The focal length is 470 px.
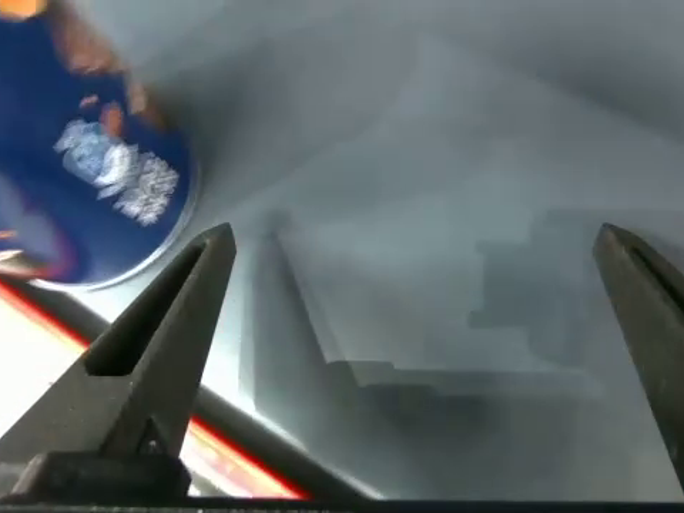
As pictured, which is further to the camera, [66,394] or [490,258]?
[490,258]

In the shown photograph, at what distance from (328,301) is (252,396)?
0.118ft

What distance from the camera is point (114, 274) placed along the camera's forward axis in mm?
149

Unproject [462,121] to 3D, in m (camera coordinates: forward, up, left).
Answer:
(0.150, 0.044, -0.040)

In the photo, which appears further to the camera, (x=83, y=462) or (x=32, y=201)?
(x=32, y=201)

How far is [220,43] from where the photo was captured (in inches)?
6.89

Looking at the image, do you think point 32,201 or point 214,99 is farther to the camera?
point 214,99

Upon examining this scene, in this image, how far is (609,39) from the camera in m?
0.152

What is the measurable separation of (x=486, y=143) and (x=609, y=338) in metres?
0.069

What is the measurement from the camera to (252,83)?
16.7 centimetres

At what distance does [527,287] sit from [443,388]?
0.125ft

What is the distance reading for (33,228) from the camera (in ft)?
0.379

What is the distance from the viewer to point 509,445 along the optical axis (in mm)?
127

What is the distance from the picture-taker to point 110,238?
13.5 cm

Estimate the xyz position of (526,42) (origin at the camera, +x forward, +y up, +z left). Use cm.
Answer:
(15.6, 7.4, -6.4)

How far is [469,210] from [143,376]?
3.92 inches

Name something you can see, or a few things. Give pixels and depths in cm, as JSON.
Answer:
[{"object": "blue can", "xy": [50, 157], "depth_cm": 10.7}]

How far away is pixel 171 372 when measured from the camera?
9.3 centimetres
